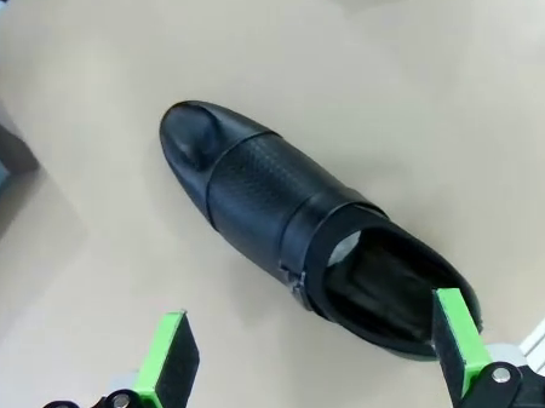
Q: Is it more than 73 cm from the camera to point (317, 98)? Write 1 for yes and 0 for no.
A: 0
Q: quick check: point (403, 299) or point (274, 90) closer to cam?
A: point (403, 299)
Q: What's the depth of point (213, 299) in this frame in cm? Leave out the unit.
A: 34.9
Q: What's the distance to point (6, 167) from the camera position in cm? Leave out the unit.
A: 32.3
Q: From where this photo was taken, how far away is point (420, 227) in cm? Leave out the unit.
A: 33.3
Q: What is the true 3D distance from point (317, 98) to point (200, 79) in cm? Leave out the unit.
A: 10.0
Q: What's the distance between point (213, 299) and point (420, 227) in cm? Leave out the unit.
A: 17.5
Q: please estimate depth for point (200, 79)
In cm, please. Leave out the unit.
A: 35.5
